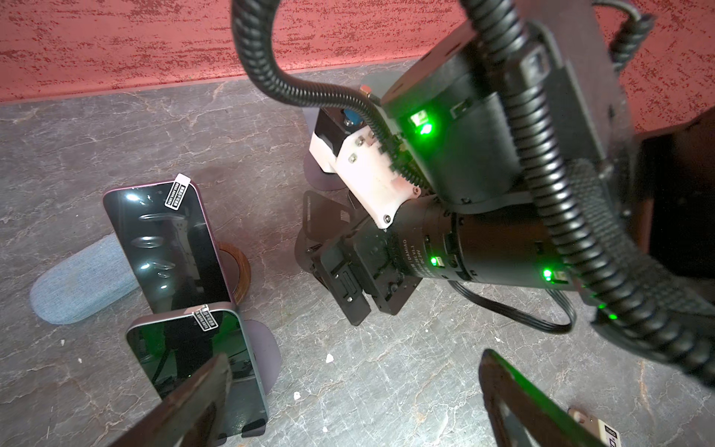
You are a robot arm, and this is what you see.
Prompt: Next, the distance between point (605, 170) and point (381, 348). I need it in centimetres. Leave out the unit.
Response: 28.0

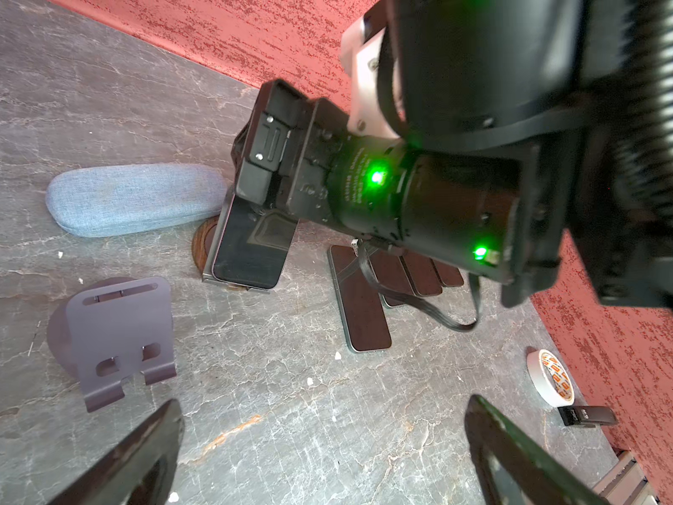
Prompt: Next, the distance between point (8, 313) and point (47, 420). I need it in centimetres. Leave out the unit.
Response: 8.2

